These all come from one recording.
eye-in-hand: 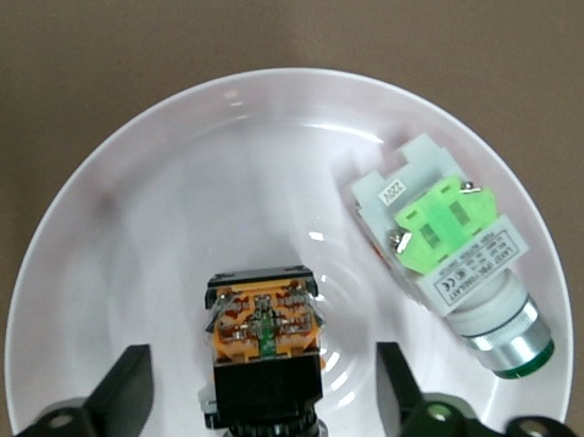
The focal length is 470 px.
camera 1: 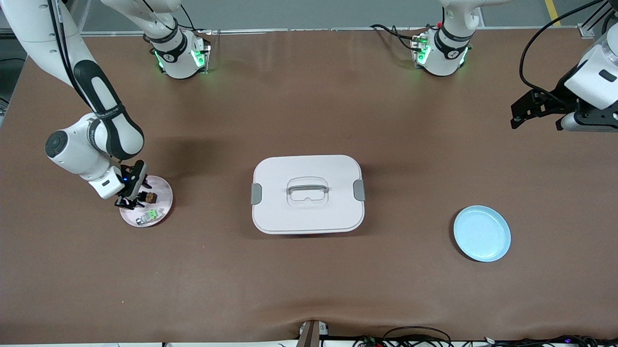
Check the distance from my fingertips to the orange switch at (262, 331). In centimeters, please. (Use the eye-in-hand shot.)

2.7

